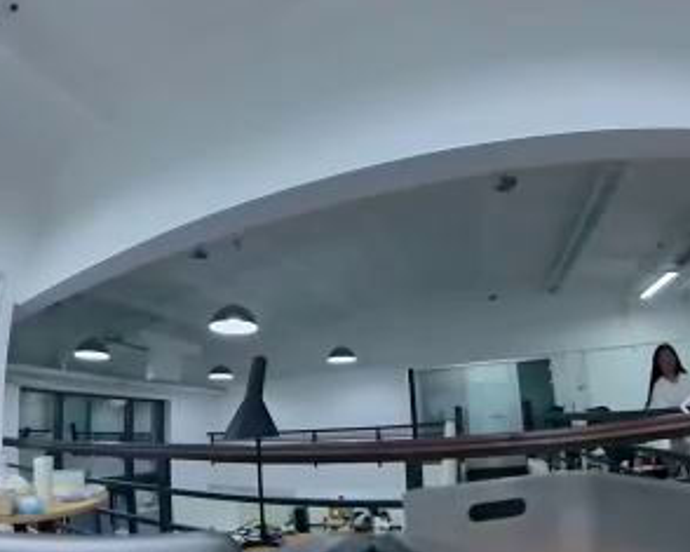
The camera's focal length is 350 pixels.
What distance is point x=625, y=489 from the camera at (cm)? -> 27.4 centimeters
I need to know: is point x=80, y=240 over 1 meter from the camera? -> yes
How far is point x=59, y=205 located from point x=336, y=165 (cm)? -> 287.9 centimeters
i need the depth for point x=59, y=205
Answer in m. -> 2.916 meters
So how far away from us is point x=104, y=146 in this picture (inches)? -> 112.0 inches
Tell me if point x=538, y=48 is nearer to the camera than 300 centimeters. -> yes
